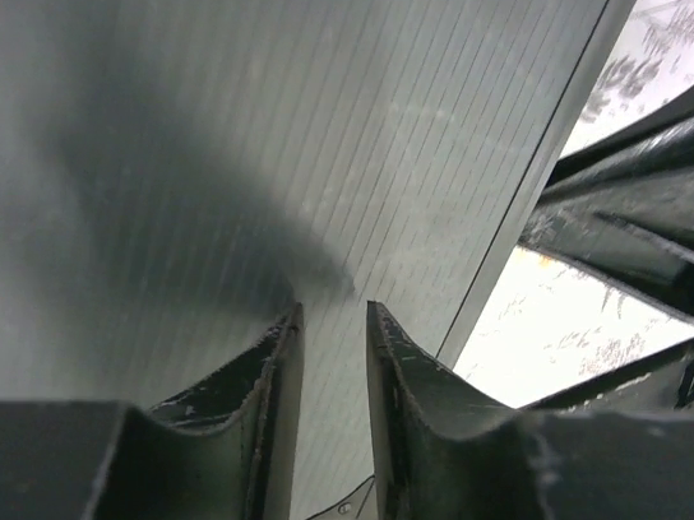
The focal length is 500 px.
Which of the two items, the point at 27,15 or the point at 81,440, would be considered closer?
the point at 81,440

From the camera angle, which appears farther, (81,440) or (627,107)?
(627,107)

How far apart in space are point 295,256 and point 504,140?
75 millimetres

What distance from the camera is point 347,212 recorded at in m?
0.14

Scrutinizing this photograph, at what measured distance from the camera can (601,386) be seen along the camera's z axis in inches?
17.73

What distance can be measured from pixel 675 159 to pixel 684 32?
189mm

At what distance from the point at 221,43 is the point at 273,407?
8.0 centimetres

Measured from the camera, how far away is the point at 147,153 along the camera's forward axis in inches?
4.45

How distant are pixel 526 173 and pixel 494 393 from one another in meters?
0.27

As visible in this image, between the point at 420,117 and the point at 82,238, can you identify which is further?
the point at 420,117

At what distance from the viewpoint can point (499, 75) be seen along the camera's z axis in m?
0.14

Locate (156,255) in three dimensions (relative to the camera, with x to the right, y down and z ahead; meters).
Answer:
(-0.048, -0.001, 0.125)

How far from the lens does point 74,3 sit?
95 mm

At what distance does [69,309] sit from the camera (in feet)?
0.40

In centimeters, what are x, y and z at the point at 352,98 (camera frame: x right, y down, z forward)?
(0.1, -4.2, 12.8)

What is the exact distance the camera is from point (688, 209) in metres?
0.17

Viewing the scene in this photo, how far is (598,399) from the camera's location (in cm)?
46.0
